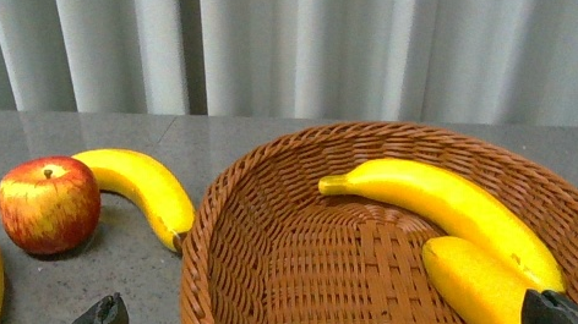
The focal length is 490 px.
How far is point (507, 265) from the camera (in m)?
0.303
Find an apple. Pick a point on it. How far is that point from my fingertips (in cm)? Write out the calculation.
Where the fingertips would meet: at (308, 304), depth ≈ 10.0 cm
Apple: at (50, 195), depth ≈ 34.5 cm
Ahead = object depth - fingertip depth = 34.5 - 10.0 = 24.5 cm
Right of the fingertips ≈ -16.4 cm
Down from the fingertips ≈ -2.3 cm
Distance = √(ahead² + right² + down²) = √(24.5² + (-16.4)² + (-2.3)²) = 29.6 cm
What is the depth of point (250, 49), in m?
0.625
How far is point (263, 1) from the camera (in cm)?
60.0
